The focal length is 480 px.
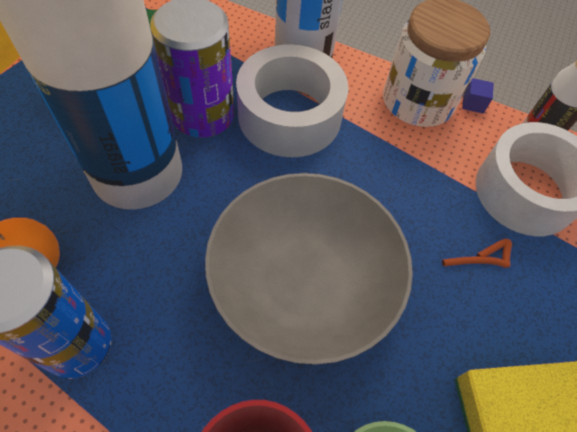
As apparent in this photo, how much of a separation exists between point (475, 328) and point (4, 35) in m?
0.709

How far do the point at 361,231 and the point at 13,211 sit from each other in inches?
12.64

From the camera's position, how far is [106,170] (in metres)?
0.393

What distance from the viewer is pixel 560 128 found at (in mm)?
465

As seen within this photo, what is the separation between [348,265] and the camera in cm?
42.7

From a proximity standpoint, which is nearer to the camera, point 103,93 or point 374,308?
point 103,93

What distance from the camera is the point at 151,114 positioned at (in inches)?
14.38

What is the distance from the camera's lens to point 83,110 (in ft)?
1.082

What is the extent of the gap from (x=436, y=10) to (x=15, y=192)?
436 millimetres

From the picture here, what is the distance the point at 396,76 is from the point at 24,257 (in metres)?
0.377

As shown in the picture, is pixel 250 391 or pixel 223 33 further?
pixel 223 33

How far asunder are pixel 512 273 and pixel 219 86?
320 mm

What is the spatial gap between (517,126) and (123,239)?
39.0 cm

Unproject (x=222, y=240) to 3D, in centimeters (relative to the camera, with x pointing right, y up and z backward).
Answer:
(-5.6, -2.1, -40.2)

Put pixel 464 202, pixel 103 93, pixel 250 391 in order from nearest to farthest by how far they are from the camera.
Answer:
1. pixel 103 93
2. pixel 250 391
3. pixel 464 202

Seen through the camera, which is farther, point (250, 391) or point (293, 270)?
point (293, 270)

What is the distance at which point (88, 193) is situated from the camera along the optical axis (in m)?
0.454

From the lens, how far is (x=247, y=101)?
1.507 feet

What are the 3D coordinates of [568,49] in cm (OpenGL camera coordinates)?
(92.9, 55.5, -157.8)

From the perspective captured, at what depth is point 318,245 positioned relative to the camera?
43.6cm

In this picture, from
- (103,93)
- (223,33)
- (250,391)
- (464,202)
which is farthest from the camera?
(464,202)

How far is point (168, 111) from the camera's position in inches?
15.68

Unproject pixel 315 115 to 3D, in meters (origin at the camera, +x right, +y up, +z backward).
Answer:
(0.025, 0.096, -0.455)
